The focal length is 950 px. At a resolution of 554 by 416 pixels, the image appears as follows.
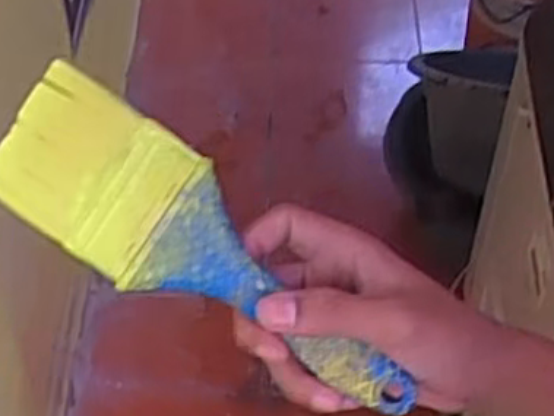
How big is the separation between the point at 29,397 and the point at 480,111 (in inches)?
37.72

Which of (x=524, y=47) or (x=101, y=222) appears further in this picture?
(x=524, y=47)

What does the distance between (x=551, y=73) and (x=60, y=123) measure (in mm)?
908

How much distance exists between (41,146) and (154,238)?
68mm

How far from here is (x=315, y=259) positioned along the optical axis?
0.461 m

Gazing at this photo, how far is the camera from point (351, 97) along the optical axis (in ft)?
8.817

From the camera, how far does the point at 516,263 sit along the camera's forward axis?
126.8 cm

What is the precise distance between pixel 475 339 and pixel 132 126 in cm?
18.3

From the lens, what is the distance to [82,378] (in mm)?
1902

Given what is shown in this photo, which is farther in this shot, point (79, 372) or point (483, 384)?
point (79, 372)

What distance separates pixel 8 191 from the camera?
447mm

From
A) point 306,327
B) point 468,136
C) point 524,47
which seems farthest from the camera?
point 468,136

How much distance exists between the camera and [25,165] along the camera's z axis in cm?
44.1

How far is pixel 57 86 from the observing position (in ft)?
1.437

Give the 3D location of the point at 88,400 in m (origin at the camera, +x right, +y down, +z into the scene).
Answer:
(-0.379, 0.388, 1.883)

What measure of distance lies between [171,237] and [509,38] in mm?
1797

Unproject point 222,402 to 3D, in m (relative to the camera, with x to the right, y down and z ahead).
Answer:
(-0.108, 0.390, 1.892)

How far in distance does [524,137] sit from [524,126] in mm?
15

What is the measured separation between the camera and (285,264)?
0.471 m

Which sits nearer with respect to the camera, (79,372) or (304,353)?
(304,353)

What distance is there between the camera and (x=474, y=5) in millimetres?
2148

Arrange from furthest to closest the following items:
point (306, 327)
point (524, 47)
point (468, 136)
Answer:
1. point (468, 136)
2. point (524, 47)
3. point (306, 327)

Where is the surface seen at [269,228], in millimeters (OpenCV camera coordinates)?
(-4, 10, 459)
